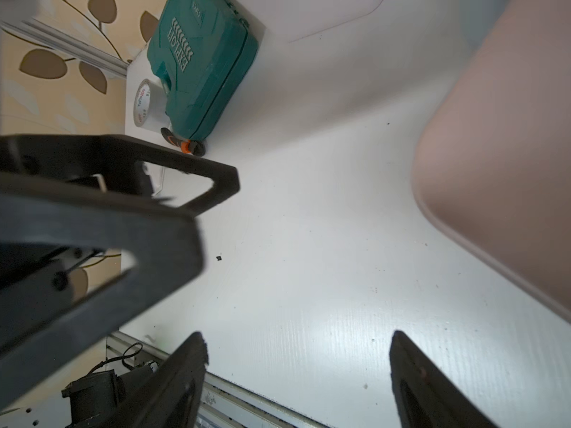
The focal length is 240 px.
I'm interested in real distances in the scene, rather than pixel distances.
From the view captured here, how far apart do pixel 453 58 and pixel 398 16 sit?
2.91 inches

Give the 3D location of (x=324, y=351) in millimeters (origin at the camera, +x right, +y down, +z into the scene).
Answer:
(43, 141, 266)

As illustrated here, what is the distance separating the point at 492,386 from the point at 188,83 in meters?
0.484

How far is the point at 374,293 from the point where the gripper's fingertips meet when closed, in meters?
0.165

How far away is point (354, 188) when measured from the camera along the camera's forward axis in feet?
0.831

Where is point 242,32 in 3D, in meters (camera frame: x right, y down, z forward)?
(-0.061, -0.242, 0.340)

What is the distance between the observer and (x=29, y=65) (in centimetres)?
62.7

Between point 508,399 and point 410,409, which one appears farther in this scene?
point 508,399

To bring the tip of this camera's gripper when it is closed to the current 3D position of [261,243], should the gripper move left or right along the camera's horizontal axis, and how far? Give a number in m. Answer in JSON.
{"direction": "left", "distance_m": 0.035}

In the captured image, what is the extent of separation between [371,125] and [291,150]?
10.3cm

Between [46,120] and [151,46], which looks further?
[46,120]

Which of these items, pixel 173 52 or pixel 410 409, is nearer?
pixel 410 409

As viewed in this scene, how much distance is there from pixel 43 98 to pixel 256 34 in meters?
0.650

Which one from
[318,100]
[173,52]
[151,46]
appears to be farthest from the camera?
[151,46]

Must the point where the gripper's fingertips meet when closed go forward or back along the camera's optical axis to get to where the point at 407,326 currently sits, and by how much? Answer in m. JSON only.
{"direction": "forward", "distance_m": 0.120}

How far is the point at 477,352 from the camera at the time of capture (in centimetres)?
18.5

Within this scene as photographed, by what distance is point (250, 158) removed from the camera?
0.357 metres

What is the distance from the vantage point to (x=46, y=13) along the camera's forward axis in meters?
0.589

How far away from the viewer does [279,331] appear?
12.05 inches

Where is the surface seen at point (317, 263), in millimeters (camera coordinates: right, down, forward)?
(37, 53, 277)

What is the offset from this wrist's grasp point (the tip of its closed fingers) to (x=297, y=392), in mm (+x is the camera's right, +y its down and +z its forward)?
(11, 147, 190)

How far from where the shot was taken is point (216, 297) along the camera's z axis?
0.386 meters

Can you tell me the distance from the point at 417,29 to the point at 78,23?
811 mm

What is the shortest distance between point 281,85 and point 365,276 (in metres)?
0.256

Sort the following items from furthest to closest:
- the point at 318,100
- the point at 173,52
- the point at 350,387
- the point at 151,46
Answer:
the point at 151,46 → the point at 173,52 → the point at 318,100 → the point at 350,387

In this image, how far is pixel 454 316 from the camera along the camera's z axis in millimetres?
195

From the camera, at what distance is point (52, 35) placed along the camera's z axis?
25.06 inches
